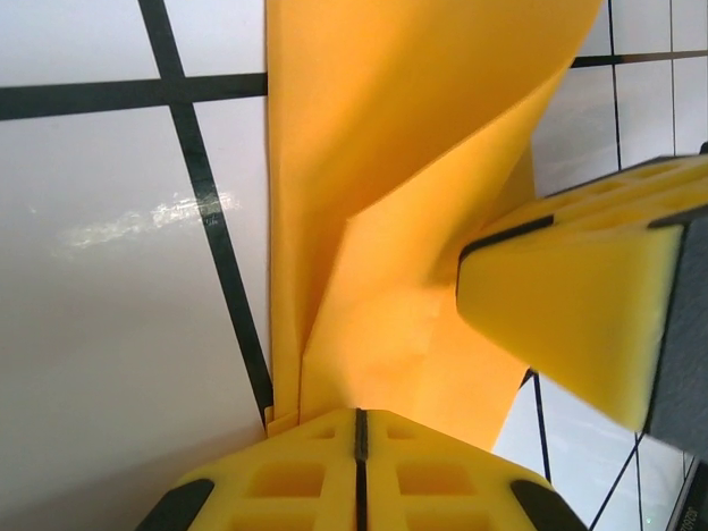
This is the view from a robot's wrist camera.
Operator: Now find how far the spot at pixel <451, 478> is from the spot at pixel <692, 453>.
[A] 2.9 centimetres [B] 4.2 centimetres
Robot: [B] 4.2 centimetres
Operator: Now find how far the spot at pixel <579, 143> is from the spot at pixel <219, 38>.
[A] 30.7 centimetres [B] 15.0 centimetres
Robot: [B] 15.0 centimetres
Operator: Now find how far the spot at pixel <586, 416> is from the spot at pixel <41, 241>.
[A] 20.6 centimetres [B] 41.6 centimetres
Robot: [A] 20.6 centimetres
